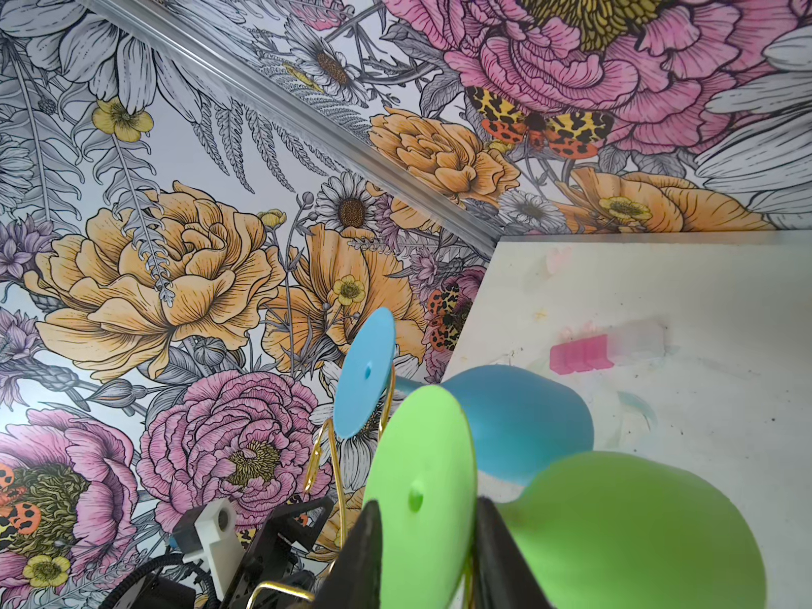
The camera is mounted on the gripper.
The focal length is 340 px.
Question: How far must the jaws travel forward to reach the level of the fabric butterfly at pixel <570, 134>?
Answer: 35.4 centimetres in the pointing direction.

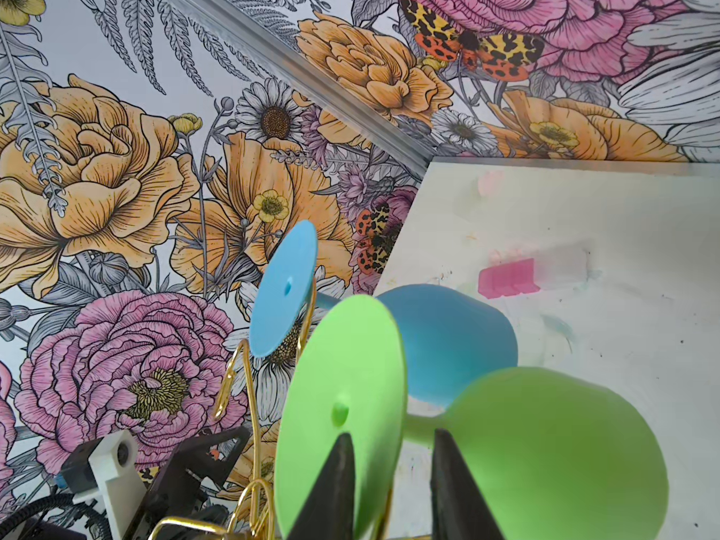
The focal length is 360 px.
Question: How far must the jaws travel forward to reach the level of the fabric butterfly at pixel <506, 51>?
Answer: 36.0 centimetres in the pointing direction.

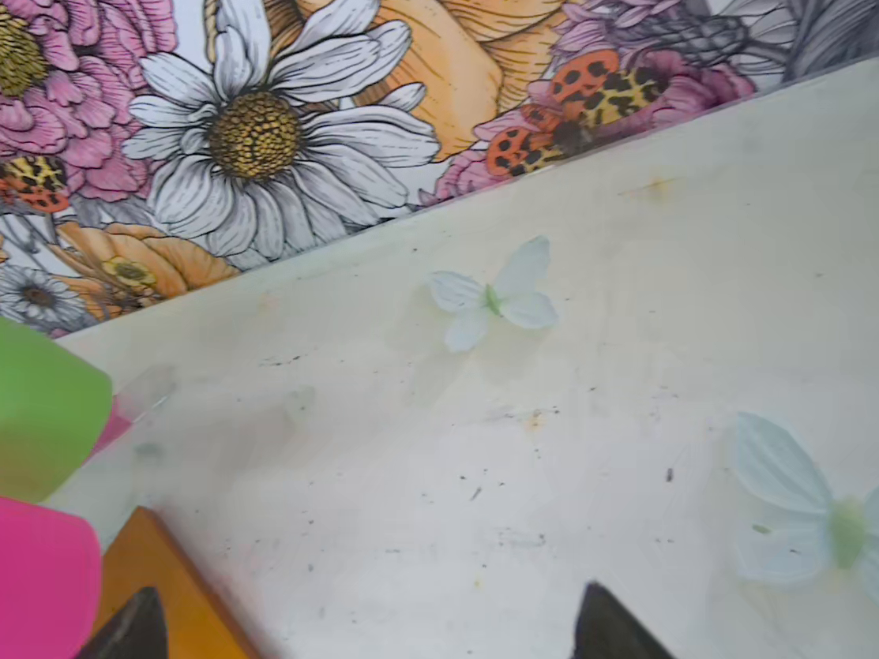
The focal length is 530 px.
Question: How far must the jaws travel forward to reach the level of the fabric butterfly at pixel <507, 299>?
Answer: 31.1 centimetres in the pointing direction.

